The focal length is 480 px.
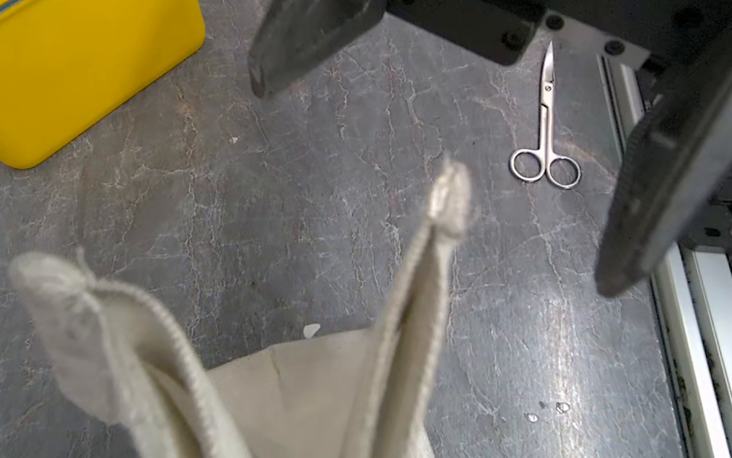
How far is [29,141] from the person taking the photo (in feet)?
1.018

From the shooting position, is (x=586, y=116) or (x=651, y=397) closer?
(x=651, y=397)

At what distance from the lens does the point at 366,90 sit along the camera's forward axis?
1.199ft

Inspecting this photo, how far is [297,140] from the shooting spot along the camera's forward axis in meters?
0.350

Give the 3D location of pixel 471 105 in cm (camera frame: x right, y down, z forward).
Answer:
(7.6, -8.7, 36.7)

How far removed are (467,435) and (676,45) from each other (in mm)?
234

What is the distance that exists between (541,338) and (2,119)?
37.2 cm

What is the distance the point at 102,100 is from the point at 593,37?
0.326m

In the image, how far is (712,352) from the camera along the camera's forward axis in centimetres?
32.8

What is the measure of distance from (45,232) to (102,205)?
0.141ft

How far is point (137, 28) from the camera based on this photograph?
12.55 inches

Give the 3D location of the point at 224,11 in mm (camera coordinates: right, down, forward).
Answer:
(-120, -172, 386)

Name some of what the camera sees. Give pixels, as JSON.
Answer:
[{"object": "pinched cream fabric", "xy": [277, 443]}]

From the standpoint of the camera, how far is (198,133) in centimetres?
34.7

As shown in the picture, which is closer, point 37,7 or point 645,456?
point 37,7

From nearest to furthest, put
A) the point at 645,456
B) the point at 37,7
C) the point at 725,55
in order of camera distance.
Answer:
the point at 725,55, the point at 37,7, the point at 645,456

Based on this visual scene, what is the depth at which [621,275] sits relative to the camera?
10.5cm

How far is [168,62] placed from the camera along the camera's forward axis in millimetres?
355
